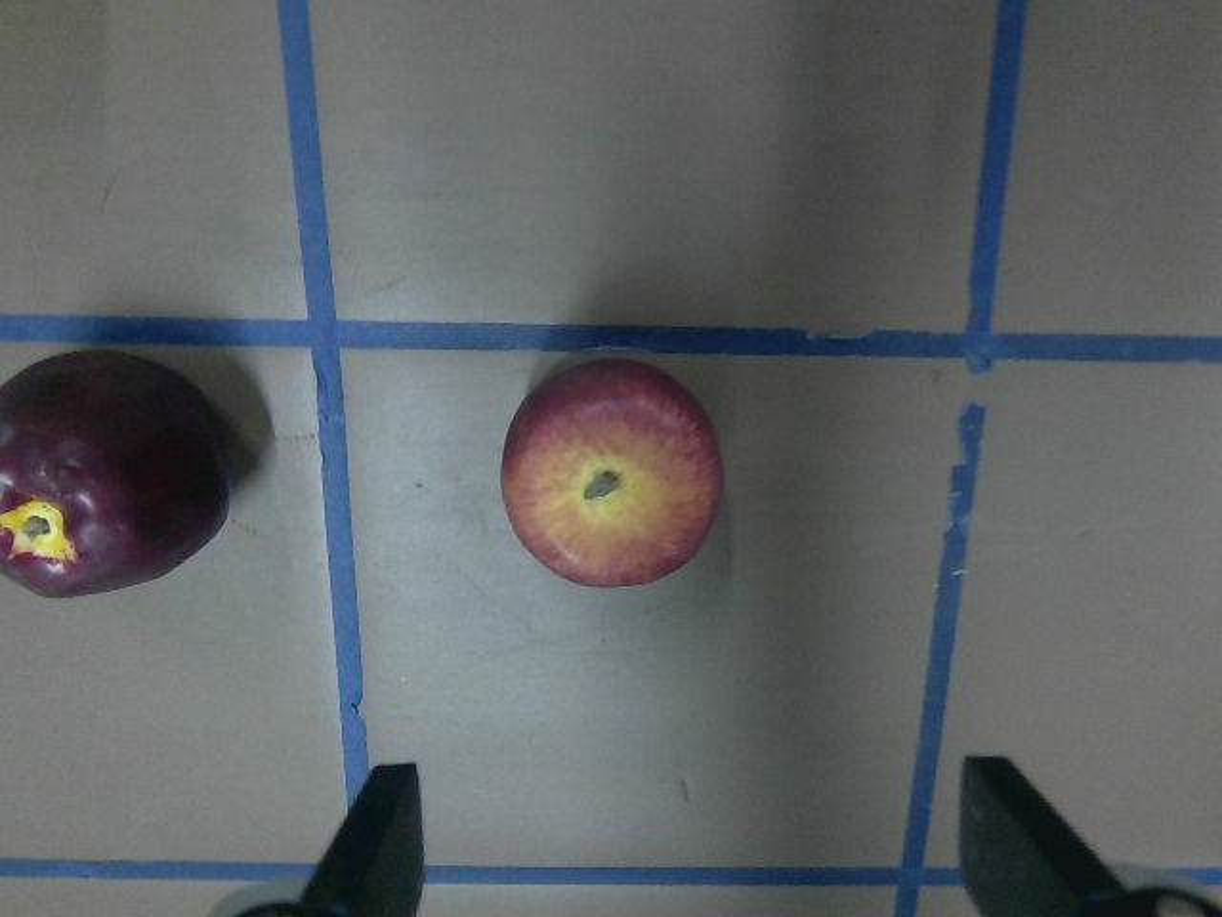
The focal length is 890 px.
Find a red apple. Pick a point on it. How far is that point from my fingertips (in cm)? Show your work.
Where the fingertips would meet: at (684, 779), depth: about 16.0 cm
Red apple: at (613, 457), depth: about 27.3 cm
Forward = object depth - fingertip depth = 27.3 - 16.0 = 11.3 cm
Right of the fingertips: about -1.3 cm
Down from the fingertips: about -5.9 cm
Straight-line distance = sqrt(forward^2 + right^2 + down^2) = sqrt(11.3^2 + (-1.3)^2 + (-5.9)^2) = 12.8 cm
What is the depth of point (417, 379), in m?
0.327
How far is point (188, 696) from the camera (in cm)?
36.4
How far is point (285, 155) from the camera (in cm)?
30.3
